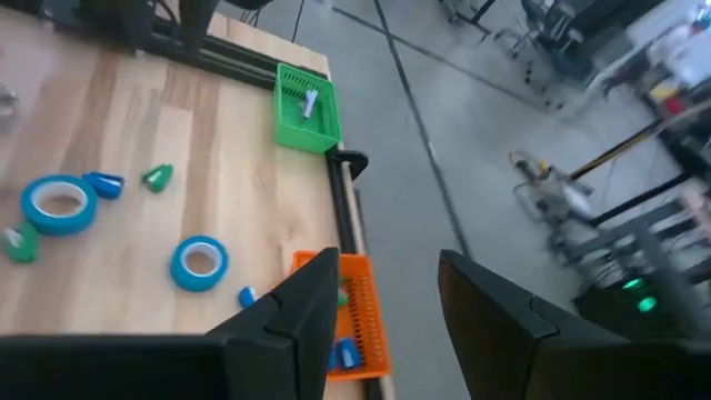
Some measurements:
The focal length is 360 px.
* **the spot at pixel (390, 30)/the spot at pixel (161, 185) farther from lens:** spot at pixel (390, 30)
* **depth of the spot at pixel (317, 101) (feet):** 2.3
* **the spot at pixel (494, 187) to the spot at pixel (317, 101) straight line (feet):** 7.7
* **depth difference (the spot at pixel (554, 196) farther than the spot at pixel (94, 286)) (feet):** 8.9
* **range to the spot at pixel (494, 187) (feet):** 9.0
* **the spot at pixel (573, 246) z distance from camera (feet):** 9.2
